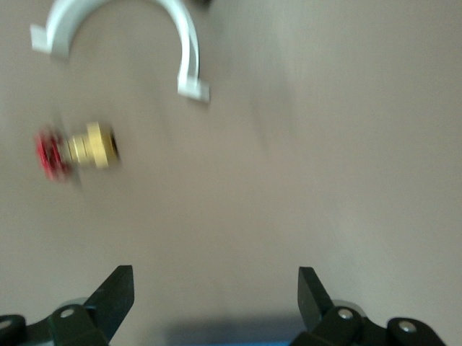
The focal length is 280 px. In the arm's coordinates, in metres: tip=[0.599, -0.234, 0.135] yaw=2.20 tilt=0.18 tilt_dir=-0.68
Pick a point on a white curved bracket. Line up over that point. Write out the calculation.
White curved bracket: at (52, 40)
Going straight down, the gripper lands at: (246, 216)
Offset right in the picture ≈ -0.197 m
Offset up in the picture ≈ 0.189 m
Picture right, in the arm's axes = (cos(yaw), sin(yaw)) = (cos(2.20), sin(2.20)) = (-0.589, 0.808)
Picture up, in the arm's axes = (-sin(yaw), cos(yaw)) = (-0.808, -0.589)
Move = offset right × picture right + offset up × picture up = -0.197 × (-0.589, 0.808) + 0.189 × (-0.808, -0.589) = (-0.037, -0.270) m
New position = tip + move = (0.599, -0.234) + (-0.037, -0.270) = (0.562, -0.504) m
Length of the move = √((-0.037)² + (-0.270)²) = 0.273 m
Lined up before the move (within 0.02 m)? 0.273 ≥ 0.02, so no
